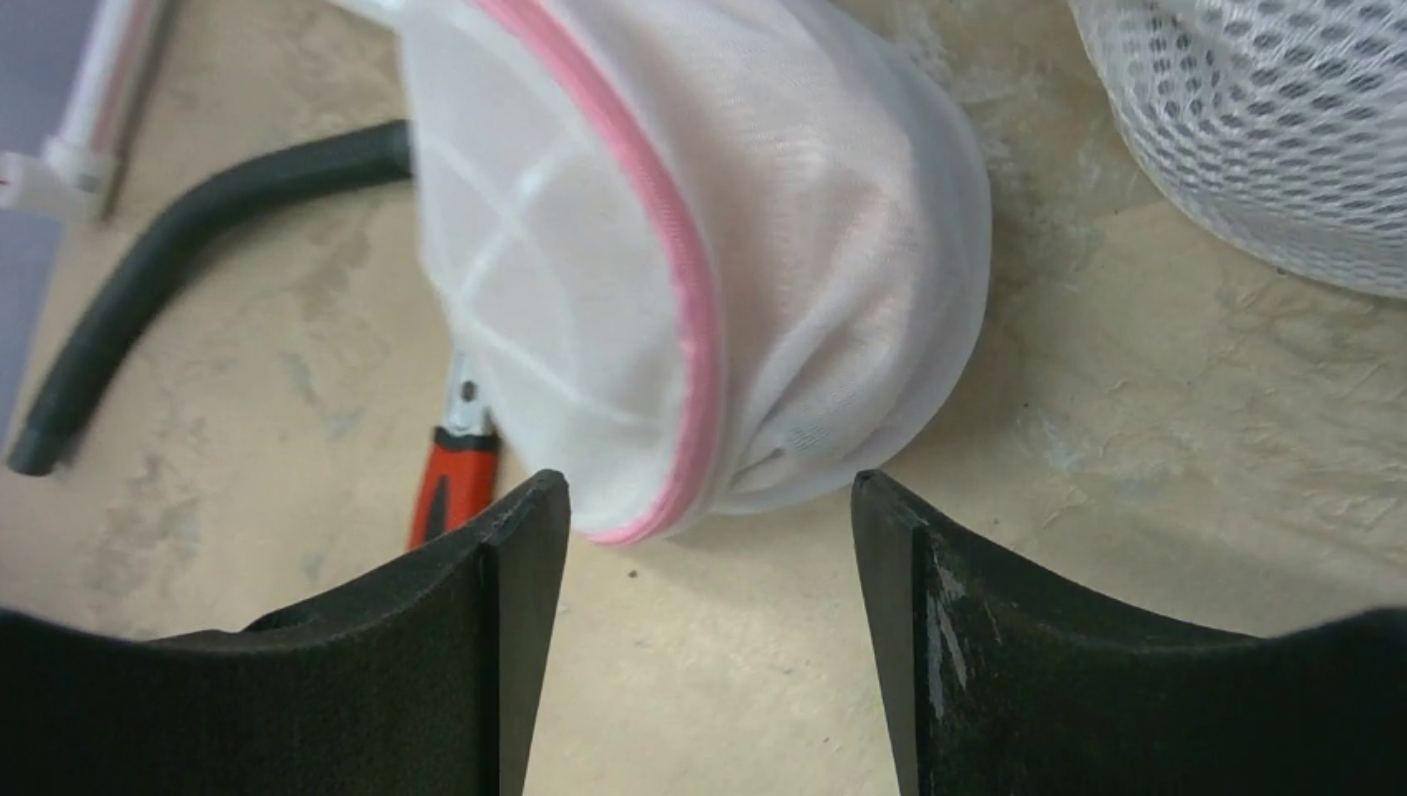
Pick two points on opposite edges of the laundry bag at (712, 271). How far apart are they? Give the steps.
Actual size ≈ 14.5 cm
Edges: (428, 271), (988, 271)
Apparent size = 988 − 428 = 560 px
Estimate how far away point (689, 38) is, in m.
0.14
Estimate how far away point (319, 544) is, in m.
0.34
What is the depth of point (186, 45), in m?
0.43
